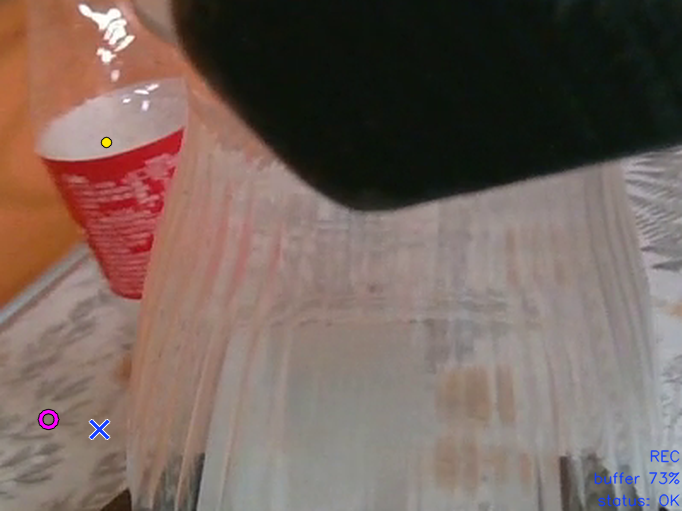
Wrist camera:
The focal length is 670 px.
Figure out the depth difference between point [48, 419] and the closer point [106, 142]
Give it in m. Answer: about 0.143 metres
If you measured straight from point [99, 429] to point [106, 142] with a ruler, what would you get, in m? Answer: about 0.192 metres
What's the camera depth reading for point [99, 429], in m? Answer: about 0.366 metres
